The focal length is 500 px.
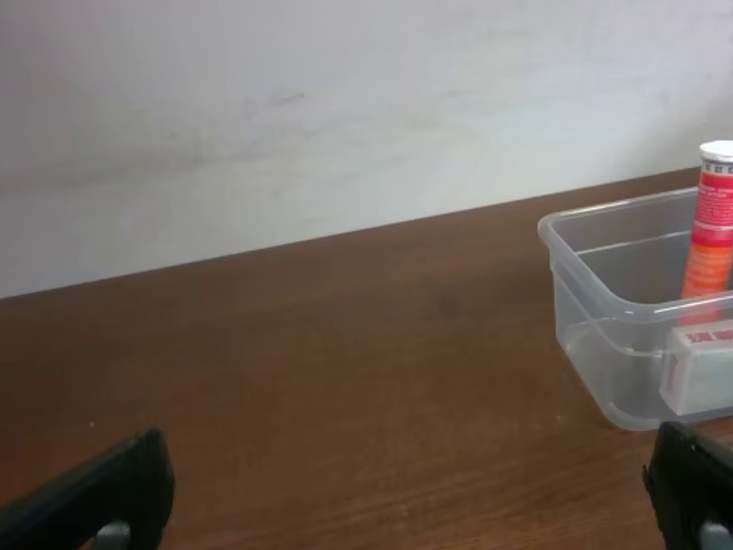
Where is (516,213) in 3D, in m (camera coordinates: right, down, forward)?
(0.187, -0.077, 0.599)

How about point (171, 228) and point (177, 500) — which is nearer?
point (177, 500)

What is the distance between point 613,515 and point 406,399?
15.3 centimetres

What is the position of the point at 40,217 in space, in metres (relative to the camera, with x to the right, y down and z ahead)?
(-0.376, -0.066, 0.610)

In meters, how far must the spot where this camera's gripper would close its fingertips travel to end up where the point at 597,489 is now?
0.22

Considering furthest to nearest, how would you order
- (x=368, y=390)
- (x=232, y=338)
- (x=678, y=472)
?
(x=232, y=338)
(x=368, y=390)
(x=678, y=472)

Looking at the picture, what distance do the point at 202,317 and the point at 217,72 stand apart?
0.26m

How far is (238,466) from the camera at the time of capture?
13.19 inches

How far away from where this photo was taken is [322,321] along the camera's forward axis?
472 millimetres

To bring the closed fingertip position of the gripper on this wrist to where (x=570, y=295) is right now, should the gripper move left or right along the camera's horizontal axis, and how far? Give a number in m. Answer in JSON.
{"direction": "right", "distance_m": 0.124}

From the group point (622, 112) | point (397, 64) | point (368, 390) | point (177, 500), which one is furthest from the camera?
point (622, 112)

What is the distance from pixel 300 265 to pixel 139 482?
0.50 metres

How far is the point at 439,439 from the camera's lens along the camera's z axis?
319 millimetres

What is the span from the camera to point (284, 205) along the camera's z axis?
62.1cm

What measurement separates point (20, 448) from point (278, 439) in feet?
0.68

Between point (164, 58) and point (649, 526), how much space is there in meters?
0.58

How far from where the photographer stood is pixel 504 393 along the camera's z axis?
0.34m

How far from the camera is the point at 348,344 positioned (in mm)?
432

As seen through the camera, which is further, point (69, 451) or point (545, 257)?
point (545, 257)

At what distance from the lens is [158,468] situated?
0.09m

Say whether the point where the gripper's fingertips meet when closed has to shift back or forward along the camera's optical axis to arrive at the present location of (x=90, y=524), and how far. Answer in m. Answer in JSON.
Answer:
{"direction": "back", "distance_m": 0.019}

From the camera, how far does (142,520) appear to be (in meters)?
0.09

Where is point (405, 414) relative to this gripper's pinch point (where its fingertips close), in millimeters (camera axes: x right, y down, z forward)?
(19, 63, 250)

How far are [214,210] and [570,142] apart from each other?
0.45m

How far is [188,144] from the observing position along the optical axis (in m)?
0.58

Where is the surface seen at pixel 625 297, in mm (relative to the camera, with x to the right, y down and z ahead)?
(203, 17, 371)

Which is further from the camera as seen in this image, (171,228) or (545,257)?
(171,228)
